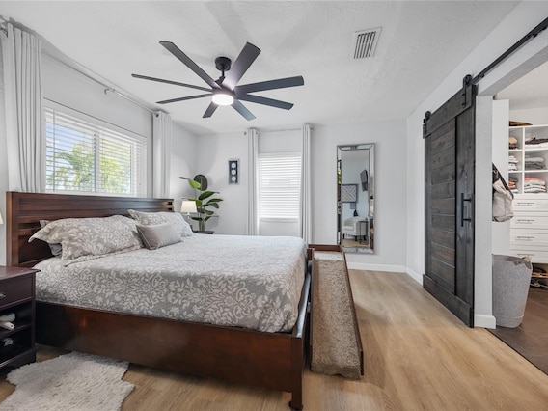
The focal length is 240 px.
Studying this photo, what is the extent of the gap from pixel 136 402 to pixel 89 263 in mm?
1031

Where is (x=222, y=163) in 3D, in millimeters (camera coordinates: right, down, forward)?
(-1119, -899, 5109)

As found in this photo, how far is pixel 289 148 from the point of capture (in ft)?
15.9

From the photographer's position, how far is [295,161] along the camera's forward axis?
15.9 feet

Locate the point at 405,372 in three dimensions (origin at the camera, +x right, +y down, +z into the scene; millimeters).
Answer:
(934, 1195, 1773)

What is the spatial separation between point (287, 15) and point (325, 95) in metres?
1.61

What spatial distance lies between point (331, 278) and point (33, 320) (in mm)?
2579

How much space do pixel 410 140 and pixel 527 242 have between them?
2.18 meters

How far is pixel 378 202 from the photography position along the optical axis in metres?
4.54

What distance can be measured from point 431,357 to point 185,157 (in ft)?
15.3

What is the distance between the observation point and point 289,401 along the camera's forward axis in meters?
1.47

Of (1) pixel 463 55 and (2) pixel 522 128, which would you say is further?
(2) pixel 522 128

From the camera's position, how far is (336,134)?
185 inches

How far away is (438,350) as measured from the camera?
206cm

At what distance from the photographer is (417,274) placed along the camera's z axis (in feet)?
12.9

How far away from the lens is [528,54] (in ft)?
6.18

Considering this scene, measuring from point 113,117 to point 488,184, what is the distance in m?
4.44

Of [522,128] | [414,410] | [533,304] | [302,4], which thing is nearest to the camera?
[414,410]

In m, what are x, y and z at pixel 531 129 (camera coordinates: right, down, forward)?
(3.76, -1.11, 3.74)

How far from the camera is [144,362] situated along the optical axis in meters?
1.64

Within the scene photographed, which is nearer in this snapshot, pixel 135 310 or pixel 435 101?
pixel 135 310

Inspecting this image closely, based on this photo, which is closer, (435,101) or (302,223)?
(435,101)

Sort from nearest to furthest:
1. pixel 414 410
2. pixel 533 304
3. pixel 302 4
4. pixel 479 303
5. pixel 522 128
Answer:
pixel 414 410 → pixel 302 4 → pixel 479 303 → pixel 533 304 → pixel 522 128
